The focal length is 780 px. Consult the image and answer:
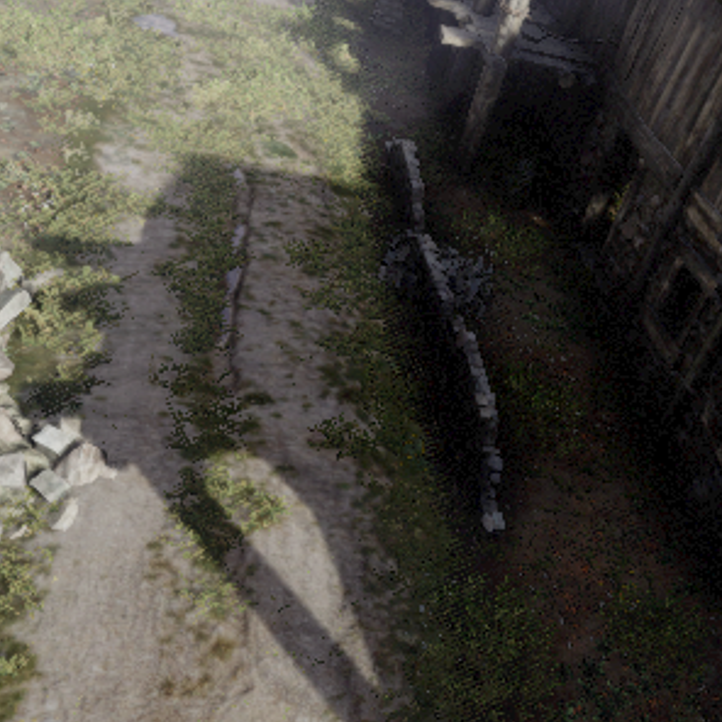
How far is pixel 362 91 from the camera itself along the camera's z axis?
60.0ft

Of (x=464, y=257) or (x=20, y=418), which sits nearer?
(x=20, y=418)

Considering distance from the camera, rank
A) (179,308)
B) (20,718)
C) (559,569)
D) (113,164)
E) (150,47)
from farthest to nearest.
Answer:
1. (150,47)
2. (113,164)
3. (179,308)
4. (559,569)
5. (20,718)

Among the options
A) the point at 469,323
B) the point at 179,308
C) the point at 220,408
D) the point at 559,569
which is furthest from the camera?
the point at 469,323

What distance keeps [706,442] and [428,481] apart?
386 centimetres

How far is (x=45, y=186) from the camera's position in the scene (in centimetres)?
1306

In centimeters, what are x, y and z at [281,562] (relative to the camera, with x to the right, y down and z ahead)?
(-78, 212, 821)

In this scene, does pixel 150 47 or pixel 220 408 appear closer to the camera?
pixel 220 408

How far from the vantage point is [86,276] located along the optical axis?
11.3m

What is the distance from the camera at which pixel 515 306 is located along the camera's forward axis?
13.2 meters

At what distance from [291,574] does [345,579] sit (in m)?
0.55

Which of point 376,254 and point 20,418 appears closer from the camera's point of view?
point 20,418

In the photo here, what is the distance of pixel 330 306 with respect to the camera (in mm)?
11839

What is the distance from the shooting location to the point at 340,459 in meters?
9.49

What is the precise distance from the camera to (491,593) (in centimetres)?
848

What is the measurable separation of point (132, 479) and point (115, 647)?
2040 mm

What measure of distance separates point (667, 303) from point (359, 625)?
703 centimetres

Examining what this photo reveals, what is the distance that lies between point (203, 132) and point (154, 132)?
906mm

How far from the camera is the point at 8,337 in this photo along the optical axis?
10.4 m

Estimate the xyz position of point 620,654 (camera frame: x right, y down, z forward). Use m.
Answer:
(2.88, 3.28, 8.00)

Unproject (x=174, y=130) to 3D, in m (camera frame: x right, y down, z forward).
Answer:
(-2.95, -3.74, 14.72)

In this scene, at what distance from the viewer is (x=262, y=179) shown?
14.4 m

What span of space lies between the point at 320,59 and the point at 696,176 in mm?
10044
